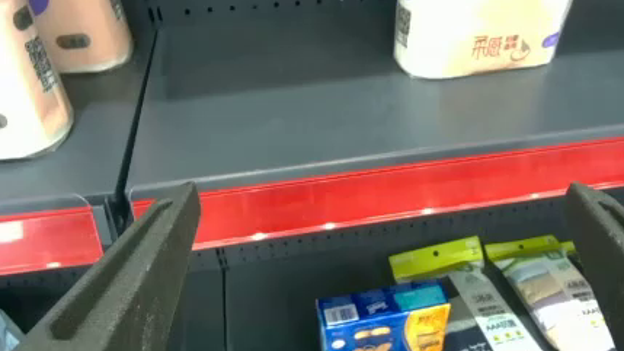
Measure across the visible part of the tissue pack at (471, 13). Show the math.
True size ≈ 15.9 cm
Endpoints: (396, 13), (568, 13)
Size in the image = 568 − 396 = 172 px
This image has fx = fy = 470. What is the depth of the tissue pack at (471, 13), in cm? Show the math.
Depth = focal length × true size / size in the image = 470 × 15.9 / 172 = 43.4 cm
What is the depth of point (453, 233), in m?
0.852
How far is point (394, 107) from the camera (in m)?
0.402
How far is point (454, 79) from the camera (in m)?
0.440
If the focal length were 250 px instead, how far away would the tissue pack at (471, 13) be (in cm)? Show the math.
Depth = focal length × true size / size in the image = 250 × 15.9 / 172 = 23.1 cm
